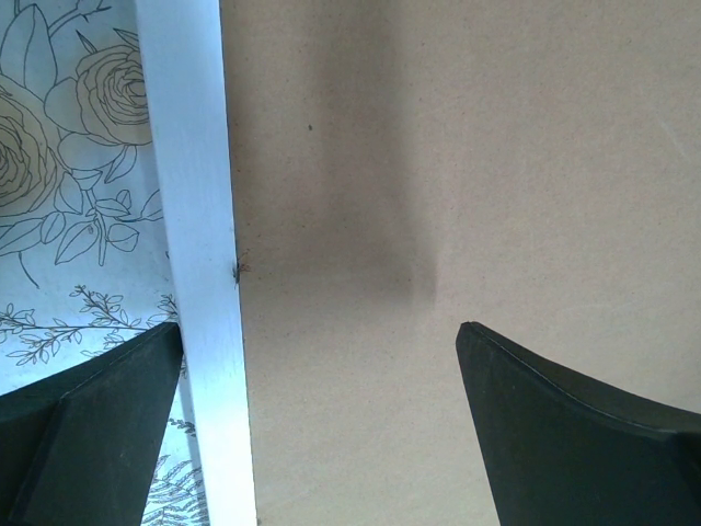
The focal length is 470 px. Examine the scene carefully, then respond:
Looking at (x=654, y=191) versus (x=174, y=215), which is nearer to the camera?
(x=174, y=215)

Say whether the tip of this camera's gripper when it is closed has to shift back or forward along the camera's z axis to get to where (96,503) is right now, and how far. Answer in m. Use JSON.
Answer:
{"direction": "back", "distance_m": 0.059}

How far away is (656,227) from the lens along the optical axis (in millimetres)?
202

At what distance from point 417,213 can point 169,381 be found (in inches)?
3.78

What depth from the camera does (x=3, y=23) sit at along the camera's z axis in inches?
4.32

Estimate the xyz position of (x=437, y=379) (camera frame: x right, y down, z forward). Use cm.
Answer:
(3.6, 4.9, 20.0)

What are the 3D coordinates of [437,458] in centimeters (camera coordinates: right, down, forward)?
(4.0, 9.1, 22.0)

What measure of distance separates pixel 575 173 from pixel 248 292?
12.7 cm

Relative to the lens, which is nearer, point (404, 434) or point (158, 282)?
point (158, 282)

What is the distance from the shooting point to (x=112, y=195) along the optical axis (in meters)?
0.14

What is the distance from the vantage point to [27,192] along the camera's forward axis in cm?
12.7

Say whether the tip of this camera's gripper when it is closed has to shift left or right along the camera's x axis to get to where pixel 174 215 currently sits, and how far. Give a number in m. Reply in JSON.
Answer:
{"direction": "left", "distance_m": 0.039}

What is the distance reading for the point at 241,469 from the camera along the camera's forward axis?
182 millimetres

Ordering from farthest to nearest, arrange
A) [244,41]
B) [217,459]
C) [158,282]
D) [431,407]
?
[431,407], [217,459], [158,282], [244,41]

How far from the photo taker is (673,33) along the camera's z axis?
0.17 metres

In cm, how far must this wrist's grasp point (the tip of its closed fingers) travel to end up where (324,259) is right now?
2.4

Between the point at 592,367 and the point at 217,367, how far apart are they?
0.18m

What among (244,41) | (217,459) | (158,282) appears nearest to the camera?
(244,41)

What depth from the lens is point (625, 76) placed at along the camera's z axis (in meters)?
0.17

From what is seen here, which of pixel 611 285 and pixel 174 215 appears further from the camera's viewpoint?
pixel 611 285

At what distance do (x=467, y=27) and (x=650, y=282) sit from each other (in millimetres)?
148

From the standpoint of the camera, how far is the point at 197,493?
20.1 centimetres

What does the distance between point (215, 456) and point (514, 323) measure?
0.13 metres

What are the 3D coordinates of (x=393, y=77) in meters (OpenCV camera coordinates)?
(0.013, -0.055, 0.141)

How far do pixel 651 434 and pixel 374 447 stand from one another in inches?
6.10

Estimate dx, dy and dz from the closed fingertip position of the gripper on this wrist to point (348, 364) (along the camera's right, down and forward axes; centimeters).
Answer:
(0.8, 1.9, 3.2)

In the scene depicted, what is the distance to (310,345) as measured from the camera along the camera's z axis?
0.17 meters
